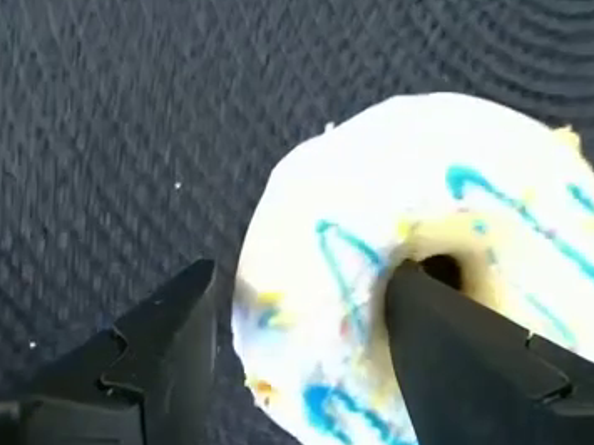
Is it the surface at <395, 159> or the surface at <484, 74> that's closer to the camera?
the surface at <395, 159>

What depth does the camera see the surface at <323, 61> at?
12.2 centimetres

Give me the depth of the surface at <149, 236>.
11.7 centimetres

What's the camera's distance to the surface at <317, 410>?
10.5 centimetres

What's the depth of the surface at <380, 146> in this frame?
11.0 centimetres

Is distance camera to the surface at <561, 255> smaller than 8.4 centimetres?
no

